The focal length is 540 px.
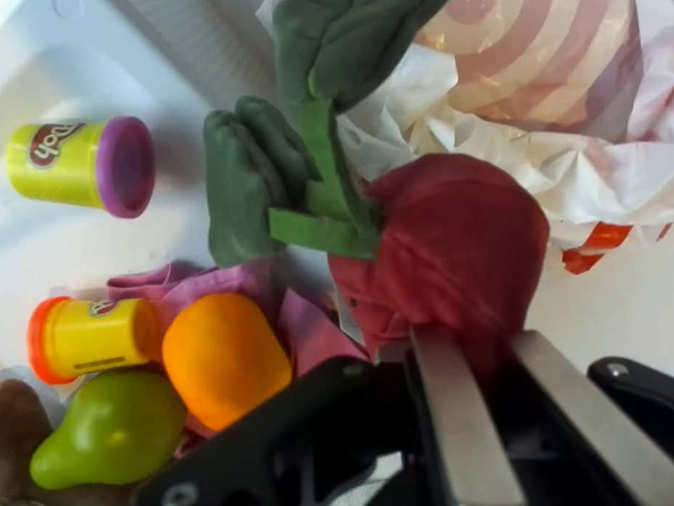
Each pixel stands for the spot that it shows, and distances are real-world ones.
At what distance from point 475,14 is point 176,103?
0.249m

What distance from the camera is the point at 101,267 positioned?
12.90 inches

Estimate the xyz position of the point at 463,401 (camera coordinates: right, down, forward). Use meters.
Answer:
(0.024, 0.028, 0.099)

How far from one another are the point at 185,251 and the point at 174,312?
37 mm

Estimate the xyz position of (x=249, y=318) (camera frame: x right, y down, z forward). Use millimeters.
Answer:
(-46, 35, 281)

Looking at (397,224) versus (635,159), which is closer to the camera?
(397,224)

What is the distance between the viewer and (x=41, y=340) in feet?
1.004

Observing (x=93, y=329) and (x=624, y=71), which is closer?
(x=93, y=329)

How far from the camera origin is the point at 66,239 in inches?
12.53

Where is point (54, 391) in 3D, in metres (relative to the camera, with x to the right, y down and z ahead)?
(-0.192, 0.094, 0.369)

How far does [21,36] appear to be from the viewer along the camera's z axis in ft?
0.853

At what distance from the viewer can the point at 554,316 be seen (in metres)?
0.508

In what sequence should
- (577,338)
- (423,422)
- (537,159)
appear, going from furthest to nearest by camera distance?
1. (577,338)
2. (537,159)
3. (423,422)

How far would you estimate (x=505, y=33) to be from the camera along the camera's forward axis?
411 mm

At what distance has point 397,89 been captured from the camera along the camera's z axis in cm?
33.6

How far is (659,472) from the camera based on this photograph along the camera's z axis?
0.255ft

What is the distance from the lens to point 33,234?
317 mm

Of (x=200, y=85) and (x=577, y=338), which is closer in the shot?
(x=200, y=85)

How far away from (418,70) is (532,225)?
8.51 inches

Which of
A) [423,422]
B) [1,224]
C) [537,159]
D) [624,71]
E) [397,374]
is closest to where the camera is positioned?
[423,422]

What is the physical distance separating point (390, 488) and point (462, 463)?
0.044 feet

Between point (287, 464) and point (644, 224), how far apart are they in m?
0.366

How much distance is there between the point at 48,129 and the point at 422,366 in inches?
9.26
